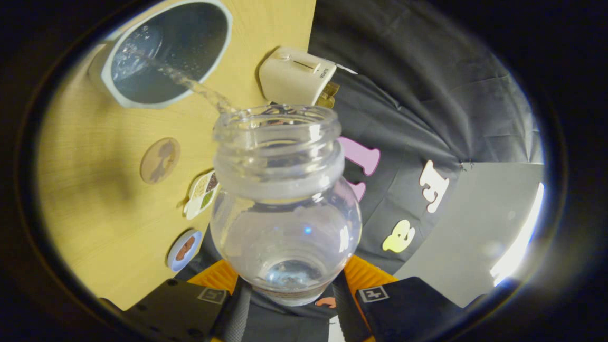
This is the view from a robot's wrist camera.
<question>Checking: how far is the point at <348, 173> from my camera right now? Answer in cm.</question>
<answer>82.2 cm</answer>
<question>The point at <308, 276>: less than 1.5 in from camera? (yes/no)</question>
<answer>no</answer>
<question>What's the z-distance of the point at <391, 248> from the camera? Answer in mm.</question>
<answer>862 mm</answer>
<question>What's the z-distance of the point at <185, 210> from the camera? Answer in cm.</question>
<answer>35.9 cm</answer>
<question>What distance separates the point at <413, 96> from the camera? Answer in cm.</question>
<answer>76.2 cm</answer>
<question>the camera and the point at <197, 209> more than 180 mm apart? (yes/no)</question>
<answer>yes</answer>
